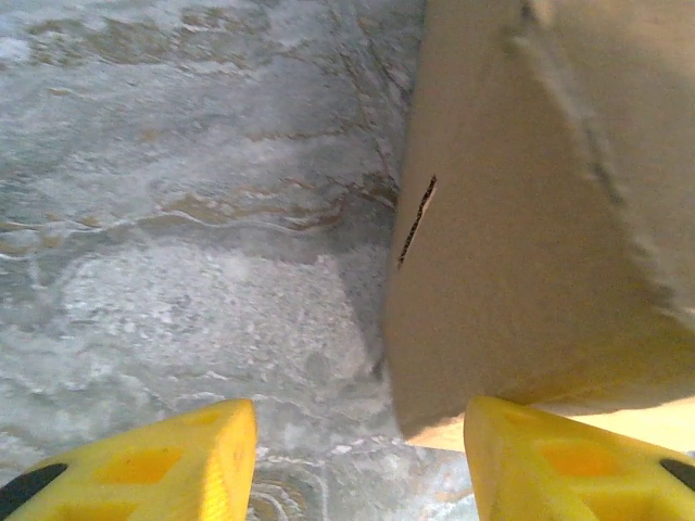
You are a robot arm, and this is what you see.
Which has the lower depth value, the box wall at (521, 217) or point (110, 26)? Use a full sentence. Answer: Looking at the box wall at (521, 217) and point (110, 26), what sits nearer the lens is the box wall at (521, 217).
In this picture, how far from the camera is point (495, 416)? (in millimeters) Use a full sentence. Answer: Point (495, 416) lies at roughly 78 mm from the camera.
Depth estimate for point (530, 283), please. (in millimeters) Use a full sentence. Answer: From the lens, point (530, 283) is about 82 mm away.
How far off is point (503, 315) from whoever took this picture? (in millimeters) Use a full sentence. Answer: Relative to the camera, point (503, 315) sits at a depth of 92 mm.
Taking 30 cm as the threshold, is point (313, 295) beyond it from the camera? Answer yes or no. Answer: No
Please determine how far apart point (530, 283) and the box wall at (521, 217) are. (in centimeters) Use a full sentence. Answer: The box wall at (521, 217) lies at a distance from point (530, 283) of about 1.3 cm.
